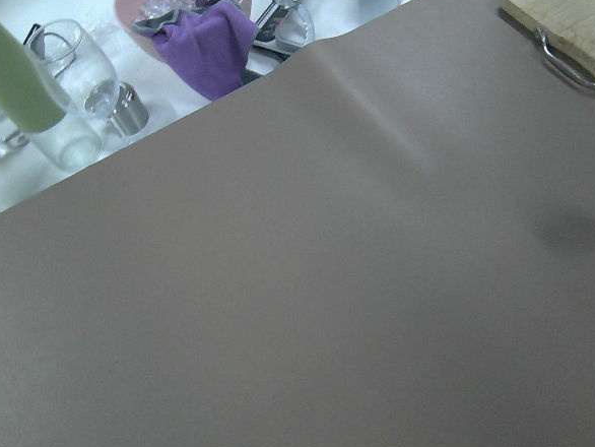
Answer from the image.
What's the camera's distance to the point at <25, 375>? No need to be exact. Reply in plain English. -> The camera sees the point at <25, 375> at a depth of 16 inches.
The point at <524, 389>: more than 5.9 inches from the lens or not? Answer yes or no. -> yes
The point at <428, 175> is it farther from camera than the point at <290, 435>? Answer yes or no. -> yes
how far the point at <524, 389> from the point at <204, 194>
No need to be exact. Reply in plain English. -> The actual distance between the point at <524, 389> and the point at <204, 194> is close to 13 inches.
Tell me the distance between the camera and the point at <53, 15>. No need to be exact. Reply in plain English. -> Along the camera's viewing axis, the point at <53, 15> is 33 inches out.
